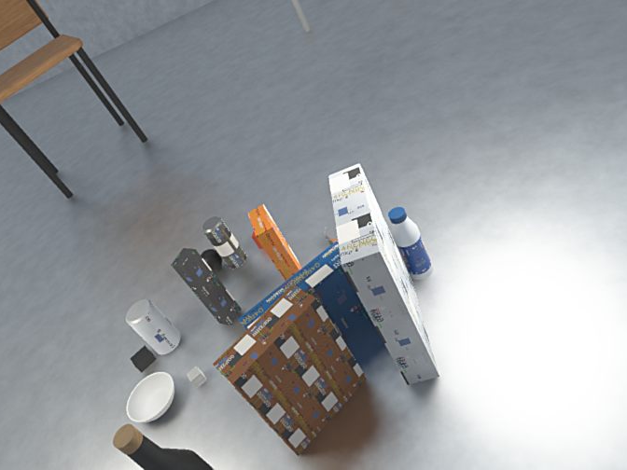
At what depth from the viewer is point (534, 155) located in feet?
3.684

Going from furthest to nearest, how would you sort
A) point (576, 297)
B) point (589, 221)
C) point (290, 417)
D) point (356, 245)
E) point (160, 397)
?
point (160, 397), point (589, 221), point (576, 297), point (290, 417), point (356, 245)

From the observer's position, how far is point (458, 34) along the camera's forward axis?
64.96 inches

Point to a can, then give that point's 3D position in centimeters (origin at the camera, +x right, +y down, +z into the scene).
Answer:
(153, 326), at (-33.9, 19.5, 108.4)

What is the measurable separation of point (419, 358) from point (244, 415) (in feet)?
1.113

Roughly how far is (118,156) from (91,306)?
0.946 m

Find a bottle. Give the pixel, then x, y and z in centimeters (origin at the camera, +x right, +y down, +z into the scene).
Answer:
(410, 244), at (17.0, 1.7, 94.3)

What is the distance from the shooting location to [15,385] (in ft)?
4.207

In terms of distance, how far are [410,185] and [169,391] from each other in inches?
27.29

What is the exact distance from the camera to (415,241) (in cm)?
94.4

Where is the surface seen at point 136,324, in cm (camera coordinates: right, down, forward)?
(-37.0, 18.8, 106.7)

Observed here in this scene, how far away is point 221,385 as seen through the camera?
1008 millimetres

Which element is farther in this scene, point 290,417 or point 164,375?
point 164,375

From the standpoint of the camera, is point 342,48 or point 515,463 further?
point 342,48

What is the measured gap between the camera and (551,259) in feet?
3.015

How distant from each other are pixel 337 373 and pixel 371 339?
0.427 feet

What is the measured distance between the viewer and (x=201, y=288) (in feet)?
3.420

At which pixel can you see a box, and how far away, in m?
(293, 368), 0.772 m

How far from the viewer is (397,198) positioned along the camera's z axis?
47.37 inches

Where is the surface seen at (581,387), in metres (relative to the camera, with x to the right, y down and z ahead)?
(0.366, 0.209, 0.749)
